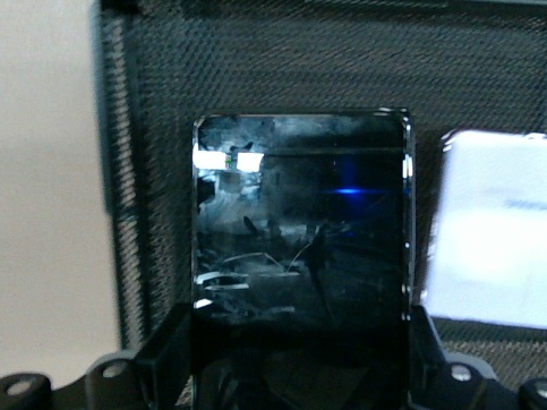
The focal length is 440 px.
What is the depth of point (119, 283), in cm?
17.6
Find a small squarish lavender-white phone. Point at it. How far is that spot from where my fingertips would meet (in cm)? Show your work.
Where the fingertips would meet: pixel (303, 323), depth ≈ 16.4 cm
Small squarish lavender-white phone: pixel (522, 231), depth ≈ 18.4 cm
Ahead = object depth - fingertip depth = 18.4 - 16.4 = 2.0 cm
Right of the fingertips ≈ 9.1 cm
Down from the fingertips ≈ -3.1 cm
Straight-line distance = √(ahead² + right² + down²) = √(2.0² + 9.1² + (-3.1)²) = 9.8 cm
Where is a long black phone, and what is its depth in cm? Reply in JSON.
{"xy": [301, 219], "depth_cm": 14.4}
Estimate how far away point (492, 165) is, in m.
0.18
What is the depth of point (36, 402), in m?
0.10
